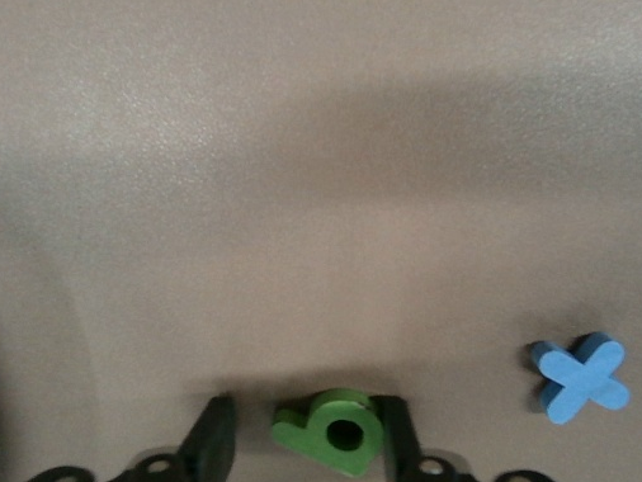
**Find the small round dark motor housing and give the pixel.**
No small round dark motor housing in this image.

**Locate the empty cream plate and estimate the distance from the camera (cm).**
Not visible.

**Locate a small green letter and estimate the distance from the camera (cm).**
(334, 430), 15.2 centimetres

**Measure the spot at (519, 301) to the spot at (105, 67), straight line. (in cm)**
13.4 centimetres.

